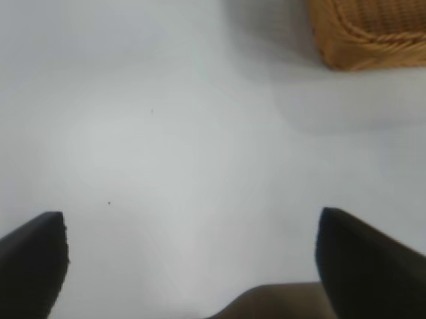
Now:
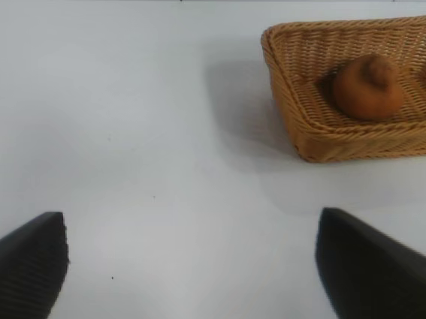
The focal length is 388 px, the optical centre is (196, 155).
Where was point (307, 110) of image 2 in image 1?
[339, 3]
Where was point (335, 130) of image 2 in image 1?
[376, 39]
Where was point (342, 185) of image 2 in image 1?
[369, 98]
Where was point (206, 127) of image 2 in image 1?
[215, 22]
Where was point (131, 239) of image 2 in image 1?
[129, 159]
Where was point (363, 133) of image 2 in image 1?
[410, 43]
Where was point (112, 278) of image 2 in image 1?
[108, 203]
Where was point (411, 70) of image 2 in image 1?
out of view
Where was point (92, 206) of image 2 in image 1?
[83, 119]
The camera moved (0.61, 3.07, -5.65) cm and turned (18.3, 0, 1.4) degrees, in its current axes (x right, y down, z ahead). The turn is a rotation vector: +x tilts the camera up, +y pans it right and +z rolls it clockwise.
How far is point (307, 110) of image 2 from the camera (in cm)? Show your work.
Match in image 1: (339, 3)
Lens distortion: small
Without the rotation = (339, 3) rotated by (-18.3, 0, -1.4) degrees = (327, 131)
Disparity in y = 131 - 110 = 21 px
Pixels from centre = 131 - 155 = -24 px
Depth = (focal length * move down - pixels from centre * move ahead) / disparity = (388 * 3.07 - (-24) * (-5.65)) / 21 = (1191.16 - 135.6) / 21 = 1055.56 / 21 = 50.3 cm
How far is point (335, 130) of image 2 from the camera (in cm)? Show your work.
Match in image 1: (376, 39)
Lens distortion: small
Without the rotation = (376, 39) rotated by (-18.3, 0, -1.4) degrees = (367, 162)
Disparity in x = 367 - 335 = 32 px
Pixels from centre = 367 - 196 = 171 px
Depth = (focal length * move right - pixels from centre * move ahead) / disparity = (388 * 0.61 - 171 * (-5.65)) / 32 = (236.68 - (-966.15)) / 32 = 1202.83 / 32 = 37.6 cm
